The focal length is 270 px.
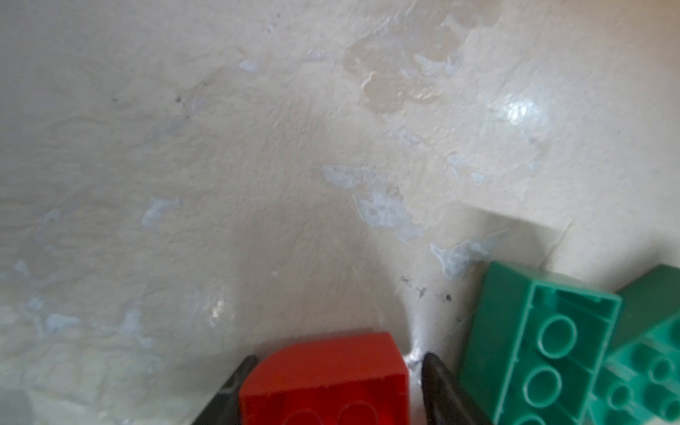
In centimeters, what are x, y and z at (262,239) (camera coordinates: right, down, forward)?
(-2.6, 0.8, 9.2)

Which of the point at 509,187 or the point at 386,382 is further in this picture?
the point at 509,187

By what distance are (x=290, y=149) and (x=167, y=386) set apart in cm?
8.8

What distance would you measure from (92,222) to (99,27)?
0.180 feet

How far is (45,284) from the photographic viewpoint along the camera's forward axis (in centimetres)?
8.6

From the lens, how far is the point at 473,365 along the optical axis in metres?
0.097

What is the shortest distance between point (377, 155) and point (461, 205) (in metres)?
0.036

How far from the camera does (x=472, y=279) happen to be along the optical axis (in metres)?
0.103

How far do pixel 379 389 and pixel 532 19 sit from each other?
0.124m

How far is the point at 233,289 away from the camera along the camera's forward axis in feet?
0.305

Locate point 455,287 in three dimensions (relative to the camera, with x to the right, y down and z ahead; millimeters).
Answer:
(43, 26, 102)

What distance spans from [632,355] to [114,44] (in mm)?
192

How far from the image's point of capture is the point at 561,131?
99mm

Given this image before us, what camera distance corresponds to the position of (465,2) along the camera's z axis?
0.089 meters

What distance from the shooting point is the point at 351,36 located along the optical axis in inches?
3.42

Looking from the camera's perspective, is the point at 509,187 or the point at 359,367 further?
the point at 509,187

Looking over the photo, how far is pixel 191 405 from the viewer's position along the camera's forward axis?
9.7cm

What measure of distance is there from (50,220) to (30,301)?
0.085 ft

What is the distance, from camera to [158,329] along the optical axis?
0.092 meters

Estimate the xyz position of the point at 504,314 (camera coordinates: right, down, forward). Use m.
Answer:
(0.053, 0.031, 0.087)
